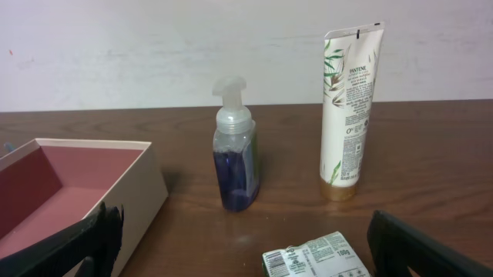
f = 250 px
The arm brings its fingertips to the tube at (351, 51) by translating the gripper 4.1 inches right, 1.9 inches up and 7.3 inches forward.
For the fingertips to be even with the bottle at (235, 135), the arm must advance 7.4 inches.
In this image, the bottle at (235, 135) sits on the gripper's left.
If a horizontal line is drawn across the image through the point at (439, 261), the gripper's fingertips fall above it.
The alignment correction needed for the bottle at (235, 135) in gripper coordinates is 0.4 inches left and 1.7 inches down.
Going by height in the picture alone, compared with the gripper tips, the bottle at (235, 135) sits higher.
